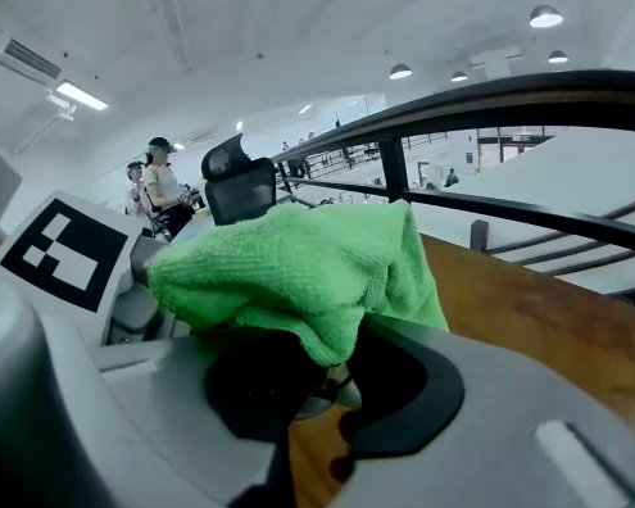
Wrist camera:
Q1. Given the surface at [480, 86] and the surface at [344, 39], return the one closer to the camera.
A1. The nearer one is the surface at [480, 86].

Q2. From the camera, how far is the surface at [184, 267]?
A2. 7.6 cm from the camera.

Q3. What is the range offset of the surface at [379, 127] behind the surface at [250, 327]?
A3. Just about 32.8 cm.

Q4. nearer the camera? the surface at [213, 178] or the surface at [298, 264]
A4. The surface at [298, 264].

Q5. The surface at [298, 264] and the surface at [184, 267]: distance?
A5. It's about 4.9 cm.

